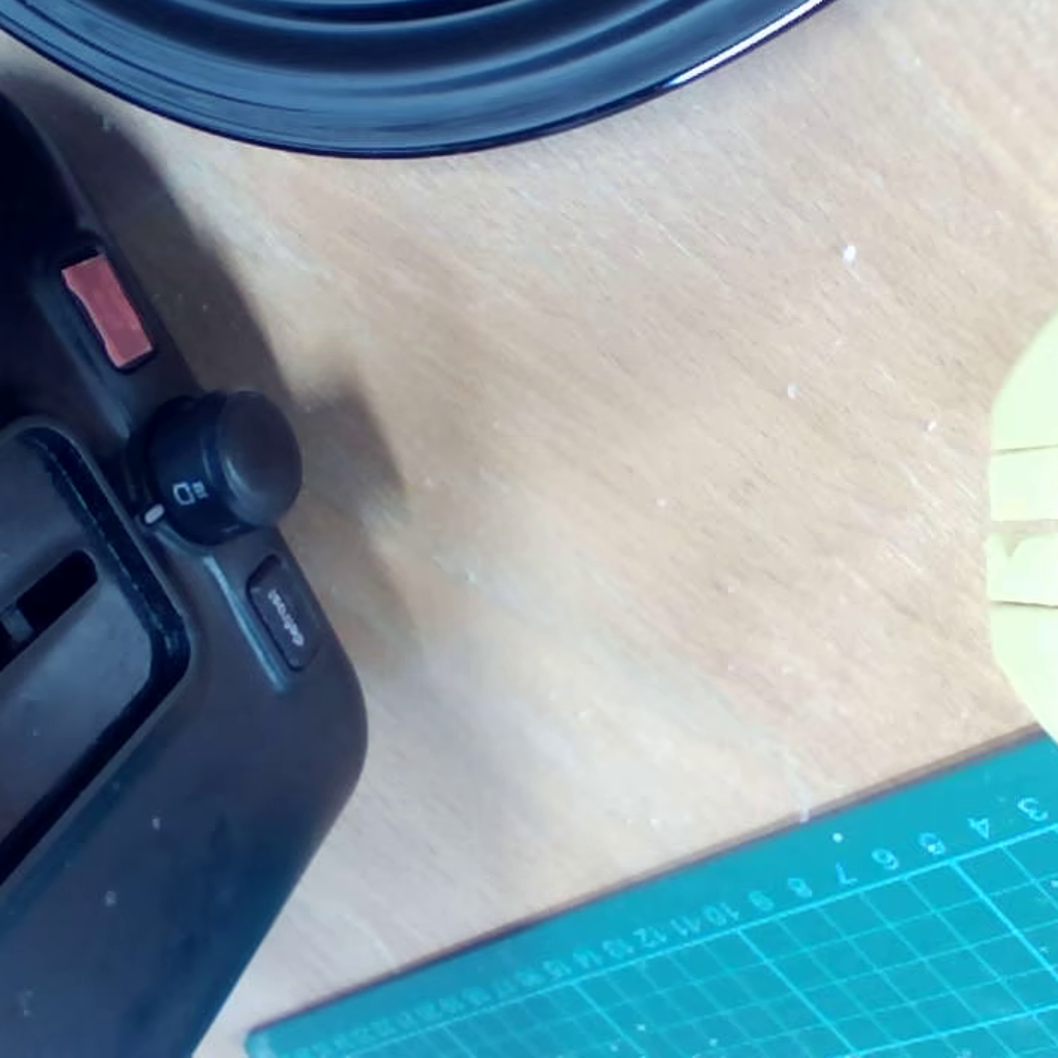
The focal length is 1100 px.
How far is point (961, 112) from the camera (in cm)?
21.9
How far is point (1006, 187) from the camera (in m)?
0.222
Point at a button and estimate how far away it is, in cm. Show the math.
Pixel: (276, 593)
Edges: (263, 565), (309, 658)
Span in pixels = sqrt((309 - 263)^2 + (658 - 565)^2) = 104 px
Physical span ≈ 2.9 cm
Distance from the camera = focal length * physical span / span in pixels = 1100 * 2.9 / 104 = 30.7 cm
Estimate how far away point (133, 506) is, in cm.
25.8
